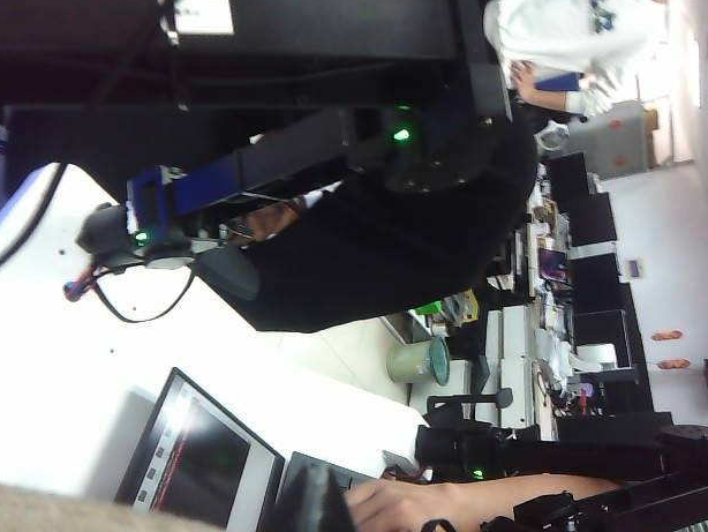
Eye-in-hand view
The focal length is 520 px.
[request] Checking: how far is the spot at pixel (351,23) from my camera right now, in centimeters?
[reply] 23.4 centimeters
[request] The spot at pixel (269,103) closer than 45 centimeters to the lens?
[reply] Yes
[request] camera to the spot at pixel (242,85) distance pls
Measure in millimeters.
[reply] 226 millimeters
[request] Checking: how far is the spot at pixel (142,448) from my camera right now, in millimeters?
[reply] 488 millimeters
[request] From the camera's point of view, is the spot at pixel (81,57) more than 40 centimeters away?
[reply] No
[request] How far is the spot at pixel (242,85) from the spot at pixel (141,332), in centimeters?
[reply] 40.8 centimeters
